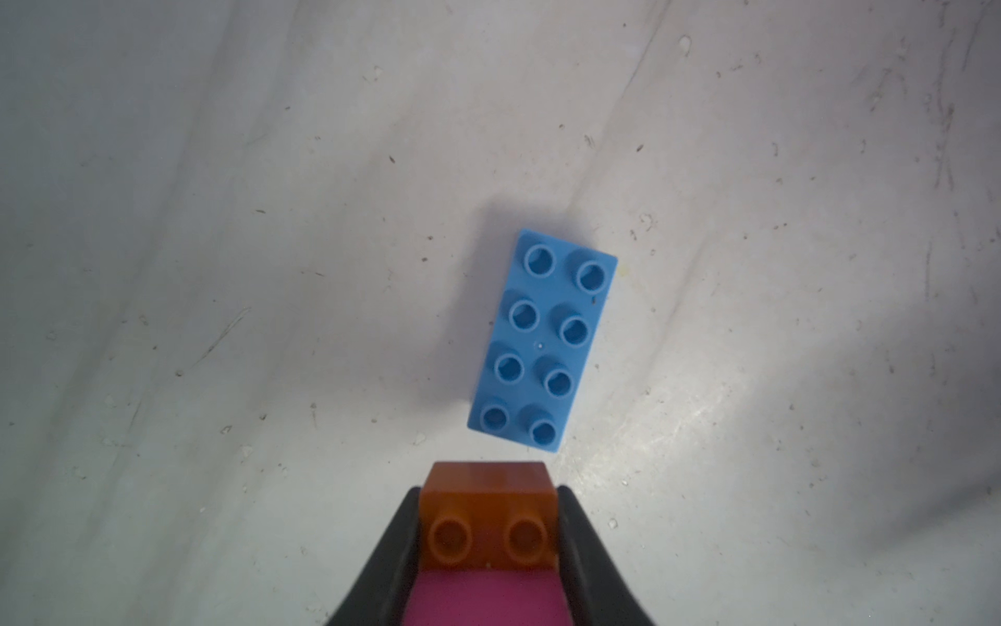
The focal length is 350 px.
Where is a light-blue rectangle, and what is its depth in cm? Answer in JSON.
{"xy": [542, 339], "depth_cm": 11.1}
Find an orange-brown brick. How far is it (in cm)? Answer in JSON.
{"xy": [487, 516], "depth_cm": 7.8}
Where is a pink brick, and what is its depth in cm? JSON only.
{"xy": [487, 598], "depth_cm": 7.1}
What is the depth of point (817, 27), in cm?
11.5
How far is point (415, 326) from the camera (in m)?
0.131
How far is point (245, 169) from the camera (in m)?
0.123
